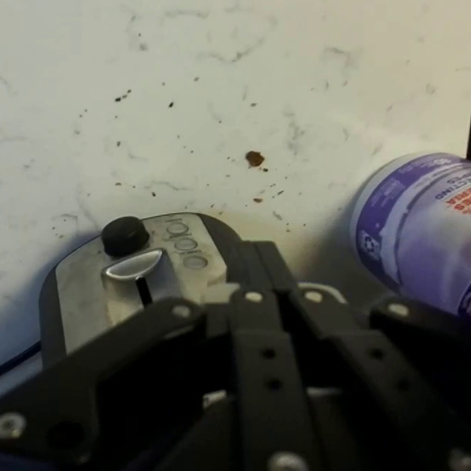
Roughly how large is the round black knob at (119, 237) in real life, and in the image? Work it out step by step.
Actual size ≈ 2.7 cm
Edges: (103, 245), (145, 226)
Size in pixels = √((145 − 103)² + (245 − 226)²) = 46 px
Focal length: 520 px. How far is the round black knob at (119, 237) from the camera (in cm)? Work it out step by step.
Depth = focal length × actual size ÷ size in pixels = 520 × 2.7 ÷ 46 = 30.5 cm
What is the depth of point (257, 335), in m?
0.102
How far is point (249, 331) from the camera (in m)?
0.104
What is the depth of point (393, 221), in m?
0.351
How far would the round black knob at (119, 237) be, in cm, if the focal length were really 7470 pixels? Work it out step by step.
Depth = focal length × actual size ÷ size in pixels = 7470 × 2.7 ÷ 46 = 438.5 cm
